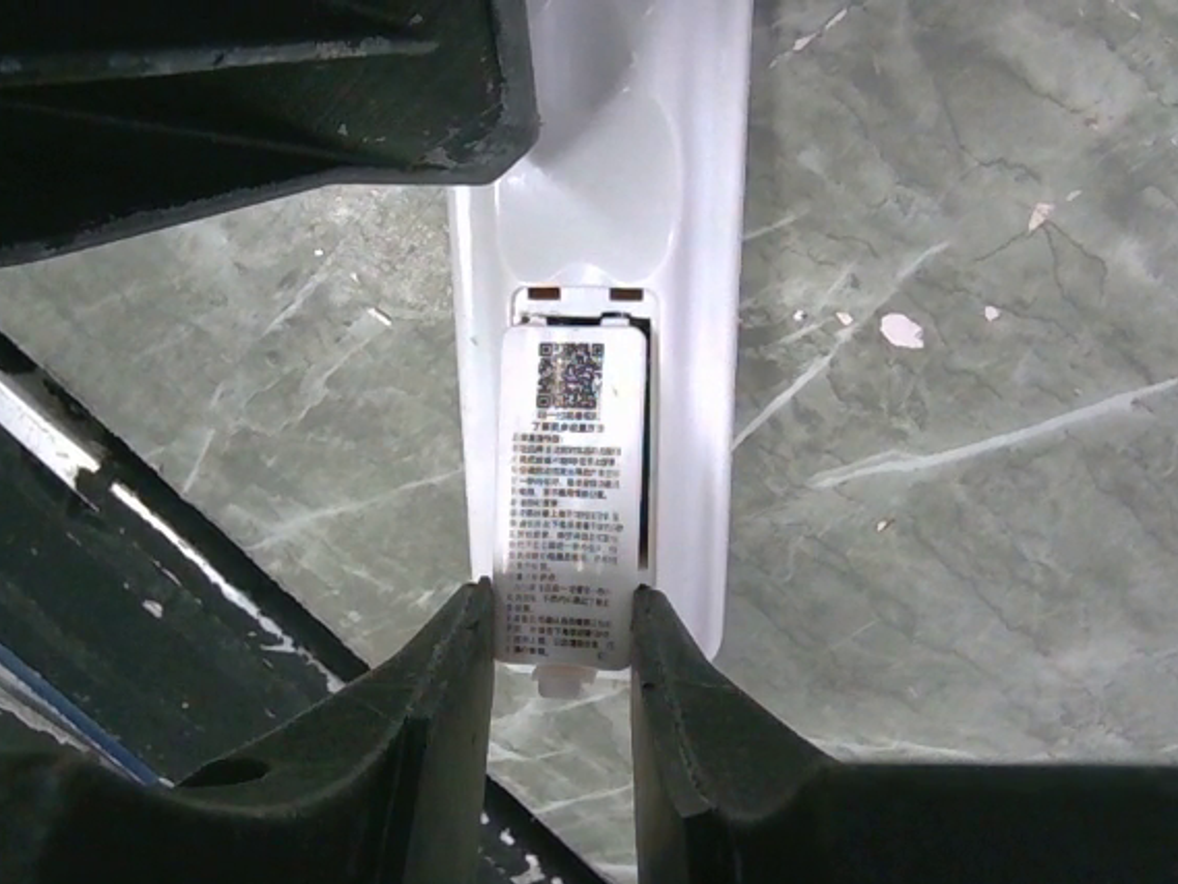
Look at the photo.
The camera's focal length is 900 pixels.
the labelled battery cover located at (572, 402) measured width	2.3 centimetres
